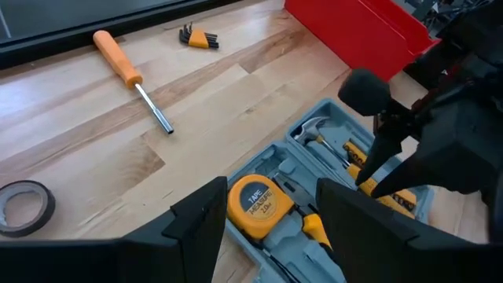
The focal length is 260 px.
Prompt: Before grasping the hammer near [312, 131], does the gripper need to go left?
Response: Nope

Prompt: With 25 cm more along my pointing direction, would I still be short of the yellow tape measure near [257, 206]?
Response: Nope

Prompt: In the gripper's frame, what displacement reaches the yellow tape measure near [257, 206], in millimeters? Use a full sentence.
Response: In the tool frame, the offset from the fingertips to the yellow tape measure near [257, 206] is 7 mm to the left, 89 mm down and 119 mm forward.

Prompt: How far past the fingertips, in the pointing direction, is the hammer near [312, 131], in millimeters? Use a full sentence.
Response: The approach depth from the fingertips to the hammer near [312, 131] is about 233 mm.

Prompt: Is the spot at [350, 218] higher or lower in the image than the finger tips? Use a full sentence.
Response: The spot at [350, 218] is lower in the image.

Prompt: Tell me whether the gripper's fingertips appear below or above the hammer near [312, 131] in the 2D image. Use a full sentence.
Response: The gripper's fingertips appear below the hammer near [312, 131] in the 2D image.

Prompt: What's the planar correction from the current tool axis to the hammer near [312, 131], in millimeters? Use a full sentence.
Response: To line the gripper up with the hammer near [312, 131] in its own frame, it should move 68 mm to the right and 47 mm down.

